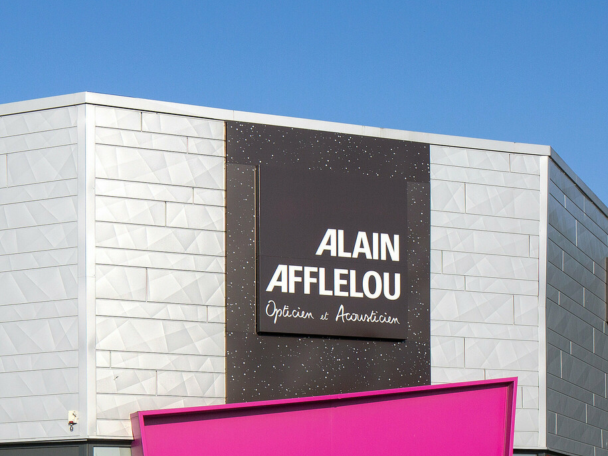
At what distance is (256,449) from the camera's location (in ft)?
51.0

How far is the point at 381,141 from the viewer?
17.2 m

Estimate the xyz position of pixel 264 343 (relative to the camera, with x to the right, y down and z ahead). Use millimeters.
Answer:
(-496, 1431, 16182)

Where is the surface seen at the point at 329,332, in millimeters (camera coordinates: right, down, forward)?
(312, 1323, 16549)

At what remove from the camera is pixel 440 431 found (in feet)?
54.5

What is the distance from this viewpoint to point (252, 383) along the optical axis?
15996 millimetres

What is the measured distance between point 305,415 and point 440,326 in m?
2.38

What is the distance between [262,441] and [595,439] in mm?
6967

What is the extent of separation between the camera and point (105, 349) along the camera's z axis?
1509 centimetres

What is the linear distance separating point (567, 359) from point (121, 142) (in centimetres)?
739

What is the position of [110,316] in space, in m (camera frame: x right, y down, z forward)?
(-2.27, 1.03, 15.19)

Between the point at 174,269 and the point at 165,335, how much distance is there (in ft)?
2.66

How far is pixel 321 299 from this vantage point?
16.6m

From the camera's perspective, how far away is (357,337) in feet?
54.8

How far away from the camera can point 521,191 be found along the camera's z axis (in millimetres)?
18072

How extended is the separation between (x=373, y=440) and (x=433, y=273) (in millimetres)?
2419

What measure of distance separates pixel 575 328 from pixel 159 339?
6890 millimetres

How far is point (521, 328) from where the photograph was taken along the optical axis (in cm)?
1776
